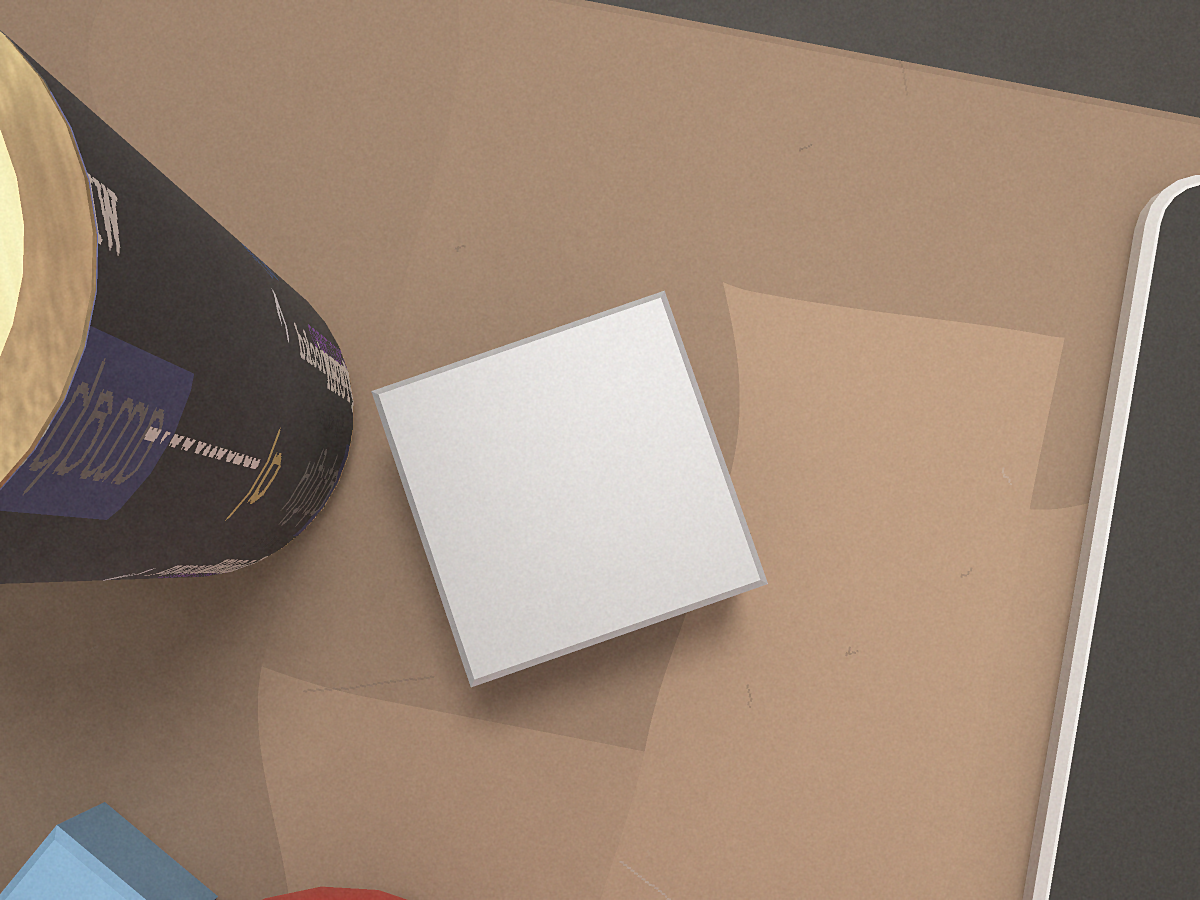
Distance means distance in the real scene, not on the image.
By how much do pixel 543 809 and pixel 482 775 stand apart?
0.038 ft

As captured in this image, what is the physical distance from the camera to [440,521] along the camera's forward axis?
20.5cm

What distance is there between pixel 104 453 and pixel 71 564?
0.099 feet

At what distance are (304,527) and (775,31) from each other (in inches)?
29.13

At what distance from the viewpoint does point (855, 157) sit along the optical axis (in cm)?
25.3

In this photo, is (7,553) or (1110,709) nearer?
(7,553)

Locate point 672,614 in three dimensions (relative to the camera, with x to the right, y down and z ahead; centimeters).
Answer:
(1.0, 2.3, 20.5)

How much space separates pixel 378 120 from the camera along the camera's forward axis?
25.4 cm

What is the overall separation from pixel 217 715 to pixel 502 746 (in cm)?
4.7

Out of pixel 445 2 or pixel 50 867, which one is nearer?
pixel 50 867

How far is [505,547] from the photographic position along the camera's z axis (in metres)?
0.205

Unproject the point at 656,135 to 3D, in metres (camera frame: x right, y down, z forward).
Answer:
(0.010, -0.053, 0.253)

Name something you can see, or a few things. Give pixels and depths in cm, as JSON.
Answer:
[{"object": "block", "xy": [568, 488], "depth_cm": 20.5}]

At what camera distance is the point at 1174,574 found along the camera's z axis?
23.9 centimetres

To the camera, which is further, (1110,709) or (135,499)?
(1110,709)

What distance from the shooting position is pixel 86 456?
13.1 cm

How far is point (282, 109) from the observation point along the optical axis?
9.99 inches

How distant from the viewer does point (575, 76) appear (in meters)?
0.254
